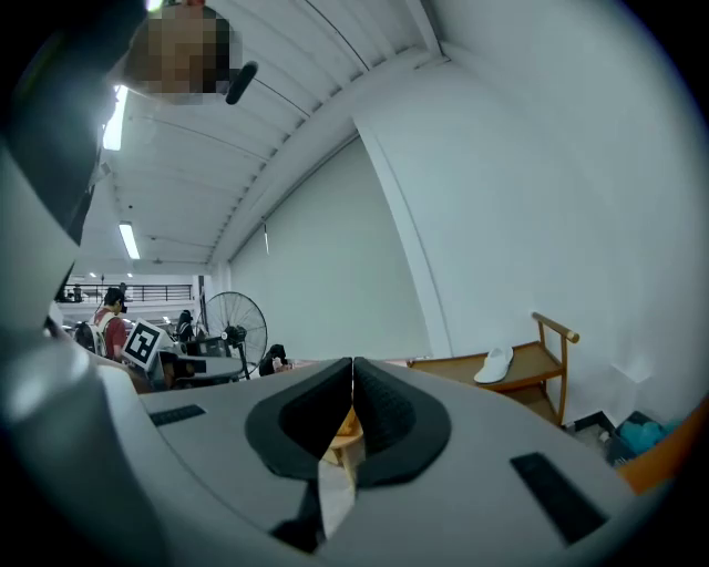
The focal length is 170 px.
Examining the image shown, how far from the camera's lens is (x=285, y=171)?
1518 millimetres

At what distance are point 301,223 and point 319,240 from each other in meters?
0.359

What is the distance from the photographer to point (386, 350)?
1.154 metres

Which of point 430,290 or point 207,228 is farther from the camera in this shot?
point 207,228

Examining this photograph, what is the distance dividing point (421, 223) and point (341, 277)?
2.497 ft

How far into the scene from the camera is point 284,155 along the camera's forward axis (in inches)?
57.00

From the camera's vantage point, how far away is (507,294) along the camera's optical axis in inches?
24.34

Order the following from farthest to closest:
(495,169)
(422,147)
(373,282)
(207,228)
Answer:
(207,228), (373,282), (422,147), (495,169)

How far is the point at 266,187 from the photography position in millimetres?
1667

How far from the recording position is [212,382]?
0.599 ft

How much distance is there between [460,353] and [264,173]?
8.297ft

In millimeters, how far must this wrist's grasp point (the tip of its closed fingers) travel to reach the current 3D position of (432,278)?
833

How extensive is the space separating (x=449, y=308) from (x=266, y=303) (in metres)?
2.163

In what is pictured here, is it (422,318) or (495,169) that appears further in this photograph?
(422,318)

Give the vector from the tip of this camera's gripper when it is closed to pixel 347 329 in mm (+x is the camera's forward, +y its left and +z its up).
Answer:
(1242, 55, -361)

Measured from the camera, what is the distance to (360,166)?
4.112 feet

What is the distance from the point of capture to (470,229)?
0.710 m

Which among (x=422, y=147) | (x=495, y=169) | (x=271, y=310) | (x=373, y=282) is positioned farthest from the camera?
(x=271, y=310)

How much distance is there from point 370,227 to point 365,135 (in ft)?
2.340

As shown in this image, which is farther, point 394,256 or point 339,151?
point 339,151

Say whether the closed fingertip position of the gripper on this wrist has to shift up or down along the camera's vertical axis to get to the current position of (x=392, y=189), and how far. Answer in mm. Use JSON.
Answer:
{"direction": "up", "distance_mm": 597}

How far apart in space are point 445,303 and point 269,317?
82.99 inches

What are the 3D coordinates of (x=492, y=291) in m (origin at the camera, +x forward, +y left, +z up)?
(0.662, -0.653, -0.058)

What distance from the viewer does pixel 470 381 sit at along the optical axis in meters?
0.448

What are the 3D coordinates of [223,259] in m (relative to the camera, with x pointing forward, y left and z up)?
(2.968, 2.758, 0.416)

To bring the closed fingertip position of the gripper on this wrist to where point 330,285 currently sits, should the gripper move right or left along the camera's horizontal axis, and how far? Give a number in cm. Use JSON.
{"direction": "left", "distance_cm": 20.3}

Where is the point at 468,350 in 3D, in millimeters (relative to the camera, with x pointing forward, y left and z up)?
(723, -579, -364)
